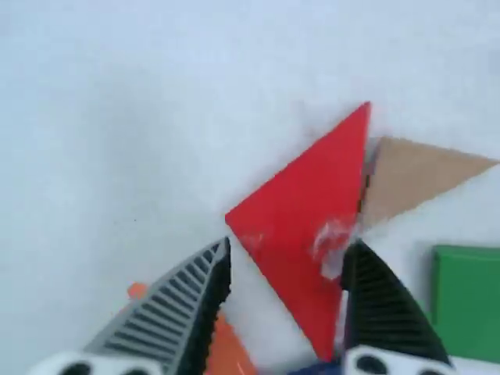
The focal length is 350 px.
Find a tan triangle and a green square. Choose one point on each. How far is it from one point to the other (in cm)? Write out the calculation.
Tan triangle: pixel (415, 175), depth: about 11.5 cm
Green square: pixel (467, 290), depth: about 11.7 cm
Offset in the image plane: about 4.2 cm
Depth offset = 11.7 - 11.5 = 0.2 cm
Total distance = sqrt(offset in the image plane^2 + depth offset^2) = sqrt(4.2^2 + 0.2^2) = 4.2 cm
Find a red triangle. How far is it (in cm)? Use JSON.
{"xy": [301, 218], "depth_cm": 13.2}
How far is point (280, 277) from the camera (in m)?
0.139
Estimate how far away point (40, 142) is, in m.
0.166
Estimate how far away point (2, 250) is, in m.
0.188
